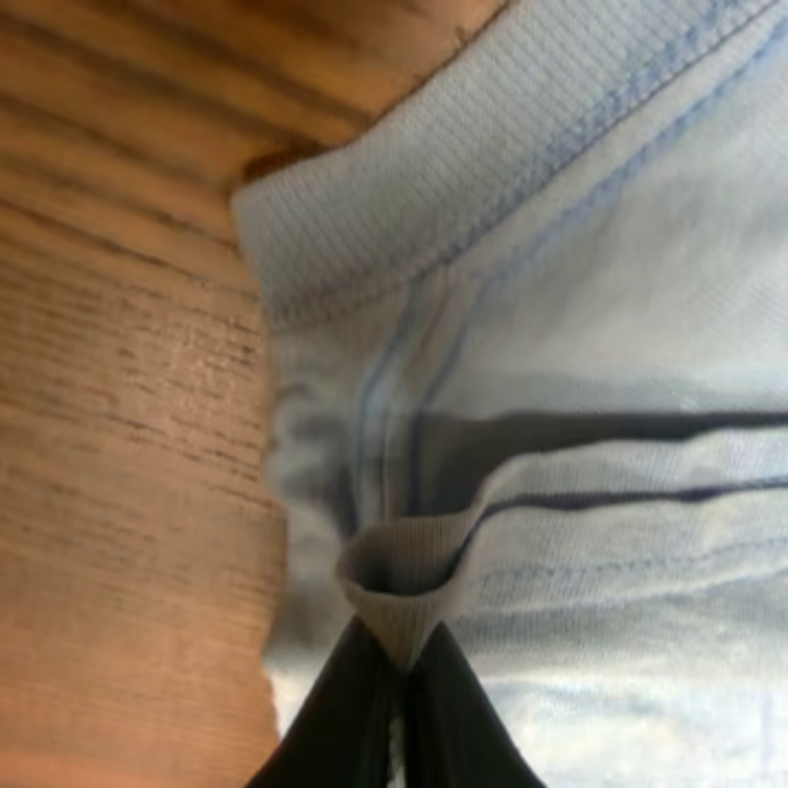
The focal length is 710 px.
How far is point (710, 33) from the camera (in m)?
0.081
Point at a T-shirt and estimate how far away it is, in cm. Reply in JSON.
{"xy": [679, 283], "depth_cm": 9.8}
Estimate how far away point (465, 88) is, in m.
0.083
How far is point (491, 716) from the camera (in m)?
0.066
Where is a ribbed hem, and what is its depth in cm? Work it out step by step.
Location: (373, 211)
Edge pixels: (455, 63), (539, 186)
Size in the image = √((539 - 455)² + (186 - 63)²) = 149 px
Physical size ≈ 1.8 cm
Depth = focal length × physical size / size in the image = 710 × 1.8 / 149 = 8.6 cm
